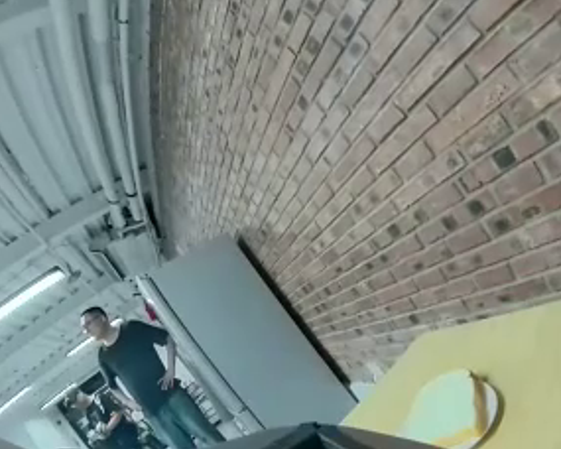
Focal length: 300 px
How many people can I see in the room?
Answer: Two people
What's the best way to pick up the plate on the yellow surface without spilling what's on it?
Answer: Grip the rim gently and keep it level
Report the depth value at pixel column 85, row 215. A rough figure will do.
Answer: approximately 287 cm
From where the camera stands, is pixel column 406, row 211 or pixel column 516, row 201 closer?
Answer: pixel column 516, row 201
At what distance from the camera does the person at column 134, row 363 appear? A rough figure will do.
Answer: approximately 195 cm
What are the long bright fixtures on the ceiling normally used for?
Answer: They are used to light up the room.
